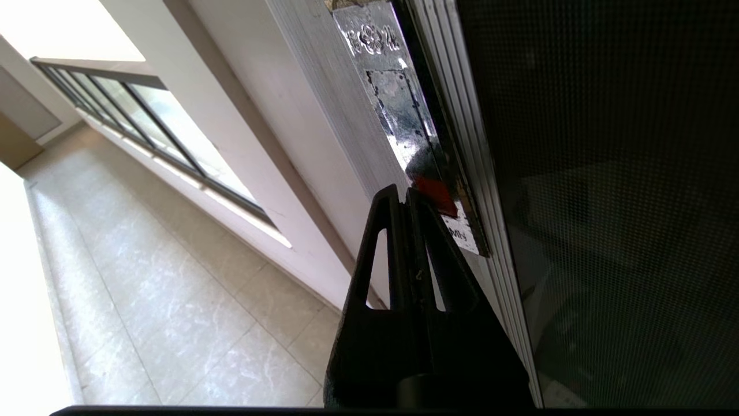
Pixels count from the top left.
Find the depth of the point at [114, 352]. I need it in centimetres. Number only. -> 241
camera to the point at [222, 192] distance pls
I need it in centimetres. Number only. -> 215
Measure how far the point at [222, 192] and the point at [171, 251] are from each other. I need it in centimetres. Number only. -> 113
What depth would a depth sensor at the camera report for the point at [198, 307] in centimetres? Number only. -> 234
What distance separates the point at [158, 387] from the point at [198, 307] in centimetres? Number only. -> 48
